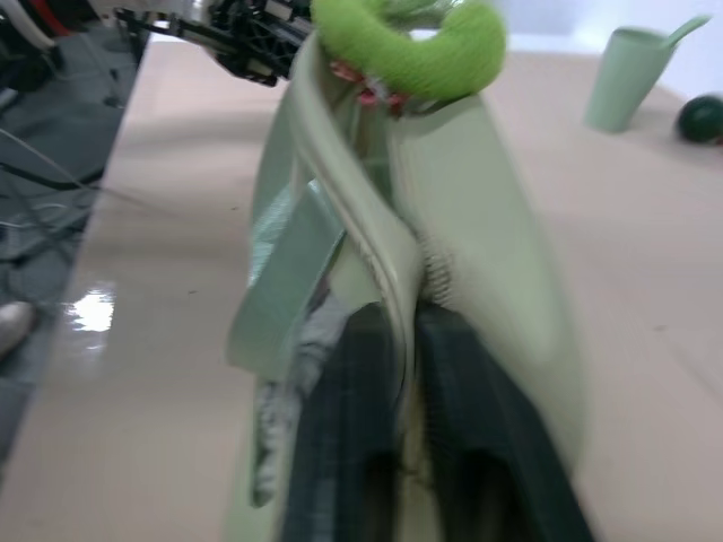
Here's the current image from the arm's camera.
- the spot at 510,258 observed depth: 4.2 inches
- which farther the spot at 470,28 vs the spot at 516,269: the spot at 470,28
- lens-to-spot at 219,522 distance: 7.5 inches
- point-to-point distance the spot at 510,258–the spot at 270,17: 9.2 inches
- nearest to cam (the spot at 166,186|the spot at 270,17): the spot at 270,17
